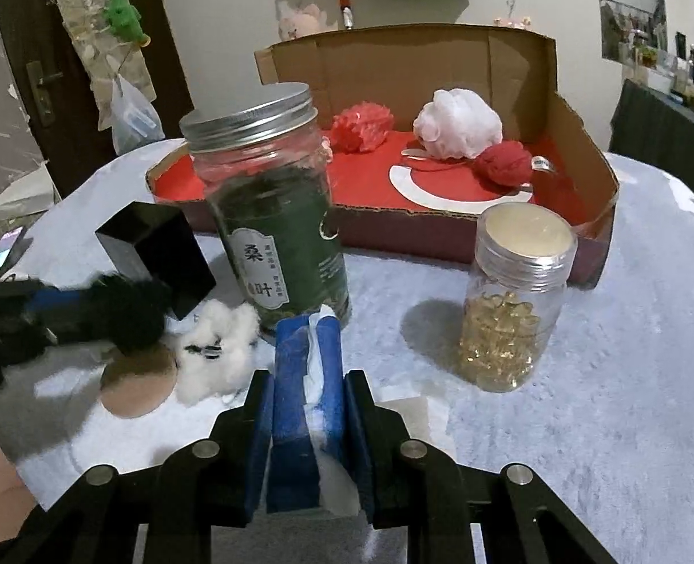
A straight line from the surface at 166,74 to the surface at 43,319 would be 1620 millimeters long.
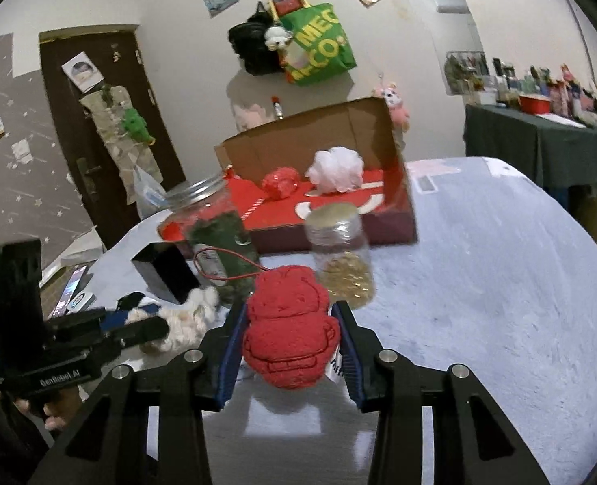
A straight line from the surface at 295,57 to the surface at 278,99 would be 315 millimeters long.
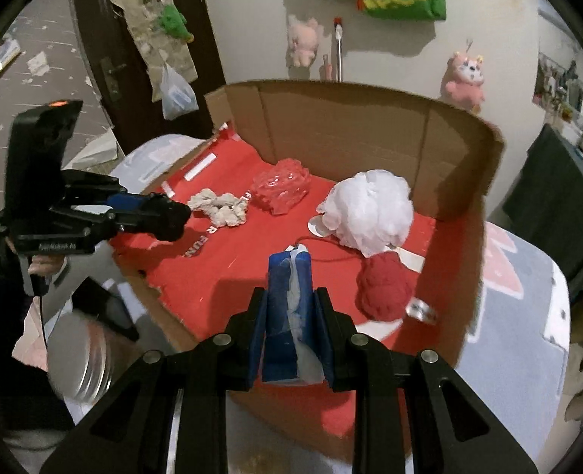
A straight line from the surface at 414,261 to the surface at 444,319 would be 80 millimeters long.
